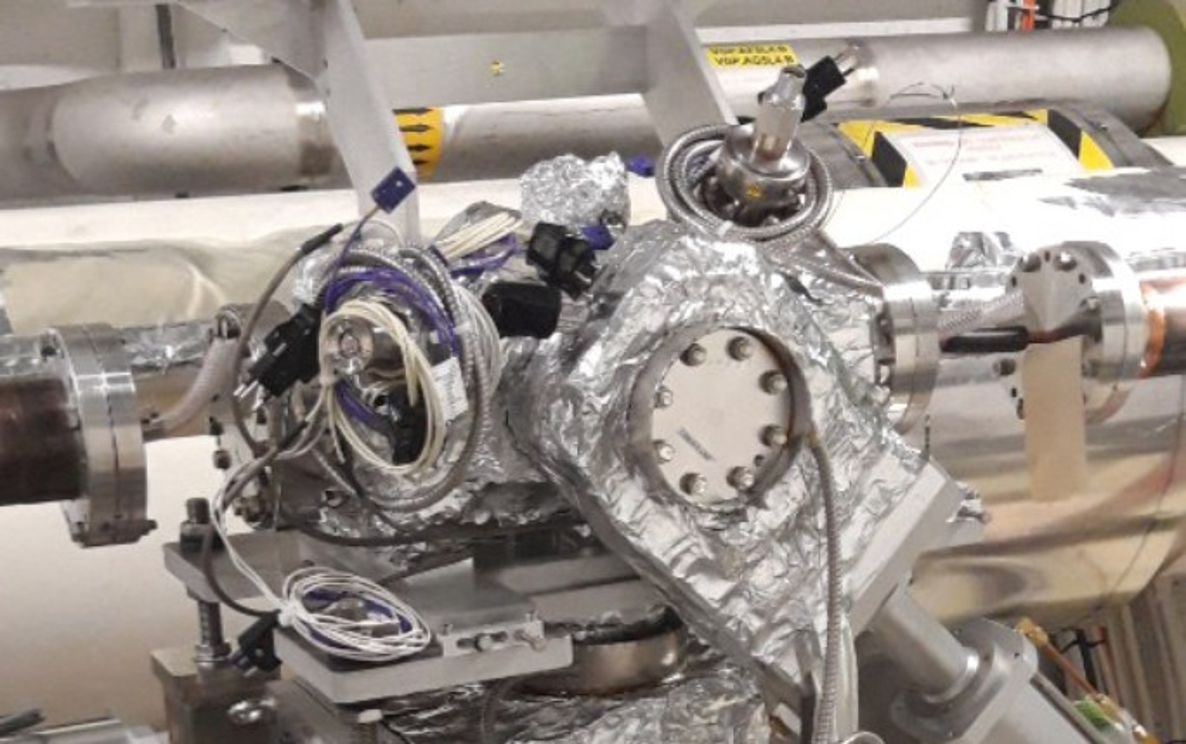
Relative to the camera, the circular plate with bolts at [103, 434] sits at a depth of 1.84 m.
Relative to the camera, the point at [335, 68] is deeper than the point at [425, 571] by 0.46 m.
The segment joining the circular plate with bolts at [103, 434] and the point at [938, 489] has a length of 0.58 m.
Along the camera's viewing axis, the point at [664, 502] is 1.84 m out.
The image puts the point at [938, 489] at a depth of 1.93 m.
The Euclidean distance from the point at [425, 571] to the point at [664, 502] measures 0.20 m.
